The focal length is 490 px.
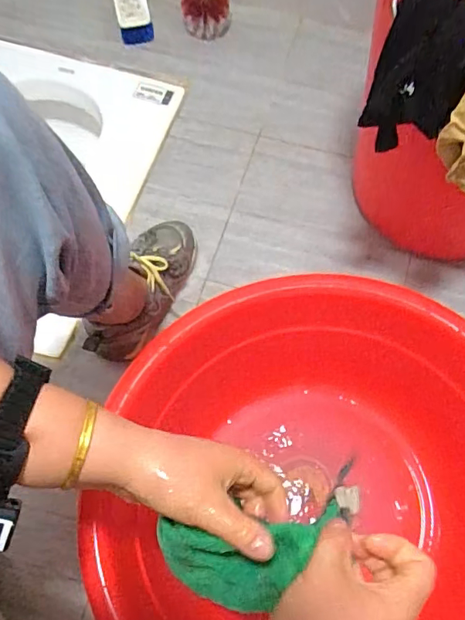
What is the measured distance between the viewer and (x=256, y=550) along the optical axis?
279mm

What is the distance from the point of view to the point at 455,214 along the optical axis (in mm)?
702

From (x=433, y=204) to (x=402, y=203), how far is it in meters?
0.043

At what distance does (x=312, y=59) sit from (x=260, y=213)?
32.2 centimetres

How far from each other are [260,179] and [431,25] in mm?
393

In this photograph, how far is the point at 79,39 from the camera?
966mm

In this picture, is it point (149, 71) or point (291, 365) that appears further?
point (149, 71)

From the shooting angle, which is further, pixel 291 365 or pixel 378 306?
pixel 291 365

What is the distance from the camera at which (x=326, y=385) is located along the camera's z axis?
0.640 meters

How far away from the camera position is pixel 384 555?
0.871 ft

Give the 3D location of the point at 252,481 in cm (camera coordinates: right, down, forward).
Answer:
(1.4, 12.0, 32.4)

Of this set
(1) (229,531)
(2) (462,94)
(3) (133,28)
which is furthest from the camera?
(3) (133,28)

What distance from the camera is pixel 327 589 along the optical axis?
0.227 m

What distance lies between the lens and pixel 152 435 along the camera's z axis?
31.3cm

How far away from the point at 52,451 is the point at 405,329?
0.397 m

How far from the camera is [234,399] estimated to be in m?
0.619

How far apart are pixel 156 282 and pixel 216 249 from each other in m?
0.143

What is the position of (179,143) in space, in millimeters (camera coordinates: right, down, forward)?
(-83, -264, 880)

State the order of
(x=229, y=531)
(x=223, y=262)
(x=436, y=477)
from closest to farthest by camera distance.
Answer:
(x=229, y=531), (x=436, y=477), (x=223, y=262)

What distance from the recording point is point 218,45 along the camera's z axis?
960mm

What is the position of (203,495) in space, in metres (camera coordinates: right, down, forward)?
(-0.018, 0.118, 0.297)

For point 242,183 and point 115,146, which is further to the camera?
point 115,146
